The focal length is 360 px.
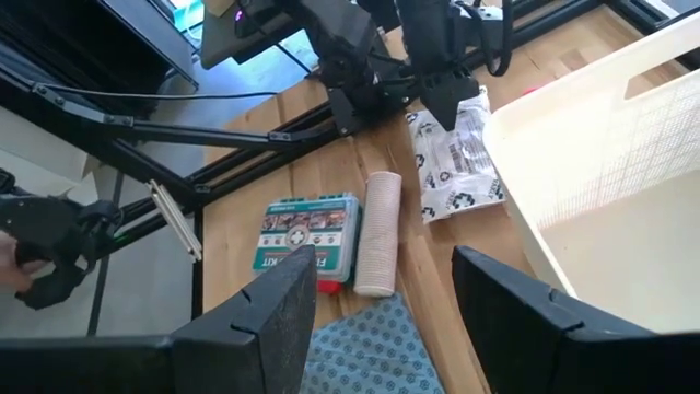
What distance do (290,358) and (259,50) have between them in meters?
0.826

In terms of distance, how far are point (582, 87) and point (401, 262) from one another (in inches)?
11.14

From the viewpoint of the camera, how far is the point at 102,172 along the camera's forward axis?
2.688 meters

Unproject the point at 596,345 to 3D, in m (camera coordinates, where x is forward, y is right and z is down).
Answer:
(0.052, 0.035, 0.022)

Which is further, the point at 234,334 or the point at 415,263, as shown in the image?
the point at 415,263

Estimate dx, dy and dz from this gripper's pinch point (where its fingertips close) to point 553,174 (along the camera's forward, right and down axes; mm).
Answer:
(202, 162, -39)

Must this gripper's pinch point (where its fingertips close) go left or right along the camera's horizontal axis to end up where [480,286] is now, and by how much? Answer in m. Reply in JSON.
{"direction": "right", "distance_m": 0.020}

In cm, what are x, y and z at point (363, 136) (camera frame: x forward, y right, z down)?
(58.1, 1.1, -10.0)

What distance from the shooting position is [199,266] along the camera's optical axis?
0.596 m

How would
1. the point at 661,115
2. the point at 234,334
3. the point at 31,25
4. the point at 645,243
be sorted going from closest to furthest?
the point at 234,334 → the point at 661,115 → the point at 645,243 → the point at 31,25

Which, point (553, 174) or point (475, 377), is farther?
point (475, 377)

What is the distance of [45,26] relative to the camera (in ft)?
6.677

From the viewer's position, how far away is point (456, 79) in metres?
0.358

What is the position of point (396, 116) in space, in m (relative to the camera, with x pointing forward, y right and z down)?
(0.571, 0.063, -0.130)

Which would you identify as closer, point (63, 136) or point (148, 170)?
point (63, 136)

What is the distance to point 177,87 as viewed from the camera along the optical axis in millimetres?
2578

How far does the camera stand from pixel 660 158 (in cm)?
32.9

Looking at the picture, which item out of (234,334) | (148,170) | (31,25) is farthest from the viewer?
(31,25)

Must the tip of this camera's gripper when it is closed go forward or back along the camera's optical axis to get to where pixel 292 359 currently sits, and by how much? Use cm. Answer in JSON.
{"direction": "back", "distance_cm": 2.9}

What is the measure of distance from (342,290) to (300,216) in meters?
0.117

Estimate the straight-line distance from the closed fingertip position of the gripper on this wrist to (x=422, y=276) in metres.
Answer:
0.343

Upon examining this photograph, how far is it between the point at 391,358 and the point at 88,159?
3315 mm

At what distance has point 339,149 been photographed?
0.589 metres

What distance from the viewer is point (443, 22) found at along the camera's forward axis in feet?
1.203

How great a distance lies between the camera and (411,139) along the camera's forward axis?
19.38 inches

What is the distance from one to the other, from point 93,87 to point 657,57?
290.3 centimetres

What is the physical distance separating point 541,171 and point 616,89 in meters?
0.082
